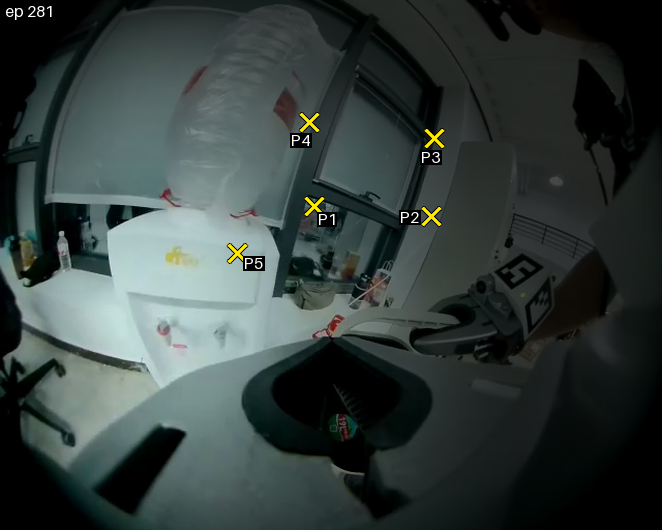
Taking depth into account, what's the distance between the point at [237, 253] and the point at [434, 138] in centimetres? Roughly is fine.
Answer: approximately 172 centimetres
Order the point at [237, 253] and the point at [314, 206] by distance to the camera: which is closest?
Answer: the point at [237, 253]
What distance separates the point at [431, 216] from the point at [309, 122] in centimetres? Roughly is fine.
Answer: approximately 107 centimetres
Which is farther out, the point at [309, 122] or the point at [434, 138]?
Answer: the point at [434, 138]
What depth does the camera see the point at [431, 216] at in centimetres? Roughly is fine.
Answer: approximately 108 centimetres
